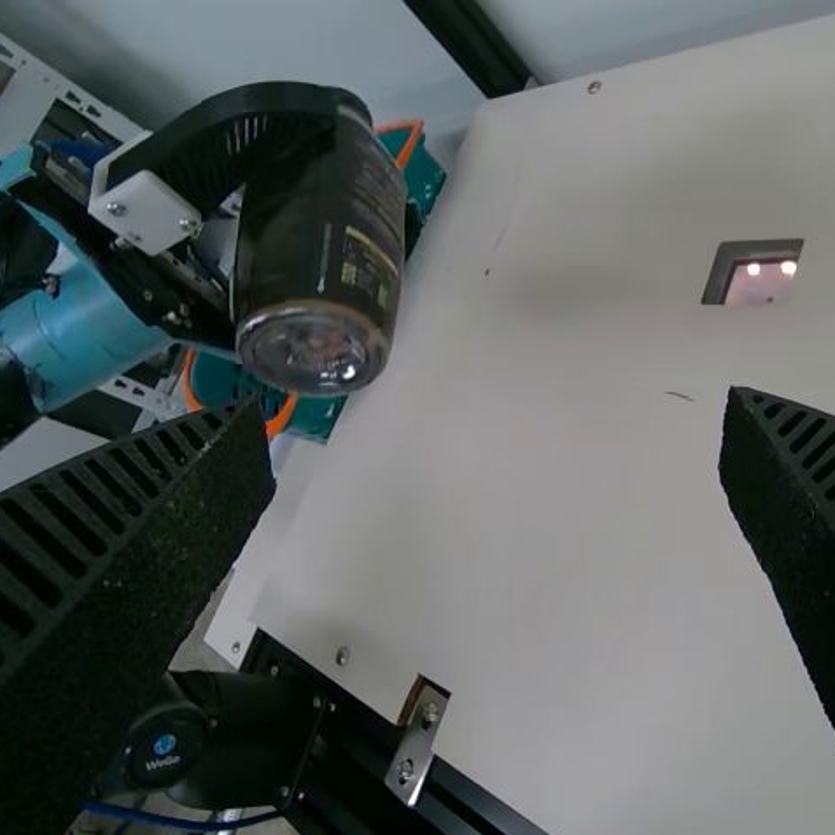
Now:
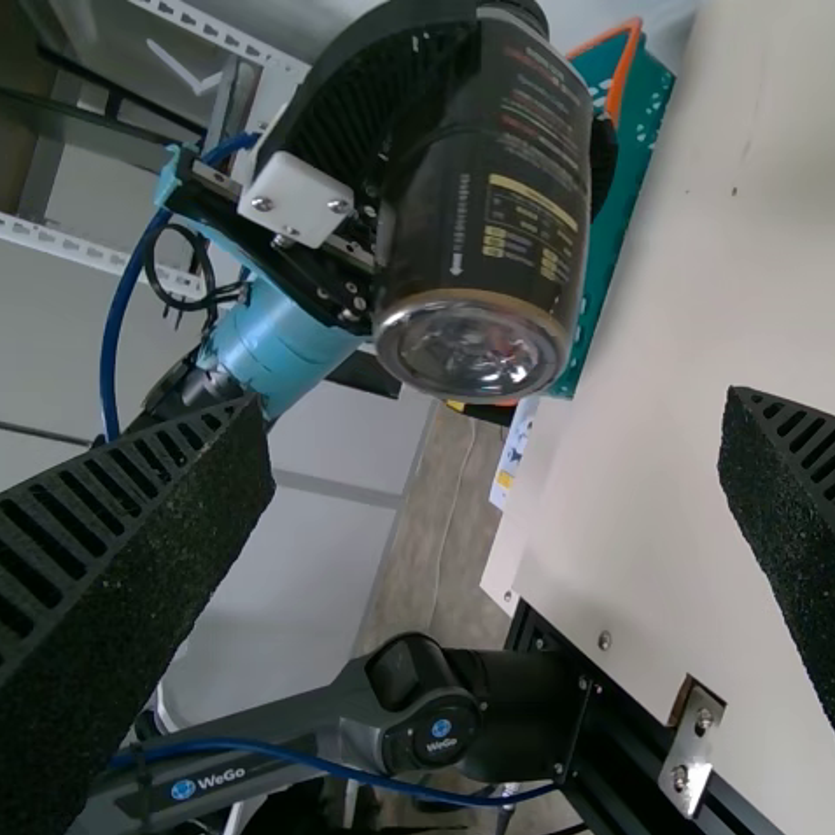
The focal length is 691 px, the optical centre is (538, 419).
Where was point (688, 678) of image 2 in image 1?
[419, 678]
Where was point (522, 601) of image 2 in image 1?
[259, 631]
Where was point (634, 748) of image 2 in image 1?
[363, 754]
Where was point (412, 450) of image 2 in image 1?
hidden
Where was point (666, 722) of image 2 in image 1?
[395, 721]
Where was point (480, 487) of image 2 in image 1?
hidden
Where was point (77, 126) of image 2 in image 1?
out of view
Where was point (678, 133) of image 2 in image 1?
[445, 220]
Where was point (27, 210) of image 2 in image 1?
out of view
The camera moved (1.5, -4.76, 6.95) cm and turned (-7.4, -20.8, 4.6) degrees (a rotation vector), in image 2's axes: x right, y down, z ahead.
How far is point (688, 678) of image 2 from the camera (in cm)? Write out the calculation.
Match in image 1: (419, 678)
Lens distortion: small
With the camera's turn undone = (419, 678) rotated by (7.4, 20.8, -4.6) degrees = (690, 580)
Disparity in y = 580 - 678 = -98 px
Pixels from centre = 580 - 419 = 161 px
Depth = (focal length × move down - pixels from centre × move ahead) / disparity = (691 × (-4.76) - 161 × 6.95) / (-98) = (-3289.16 - 1118.95) / (-98) = -4408.11 / (-98) = 45.0 cm
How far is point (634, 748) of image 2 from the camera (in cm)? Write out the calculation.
Match in image 1: (363, 754)
Lens distortion: small
With the camera's turn undone = (363, 754) rotated by (7.4, 20.8, -4.6) degrees = (642, 647)
Disparity in y = 647 - 748 = -101 px
Pixels from centre = 647 - 419 = 228 px
Depth = (focal length × move down - pixels from centre × move ahead) / disparity = (691 × (-4.76) - 228 × 6.95) / (-101) = (-3289.16 - 1584.6) / (-101) = -4873.76 / (-101) = 48.3 cm
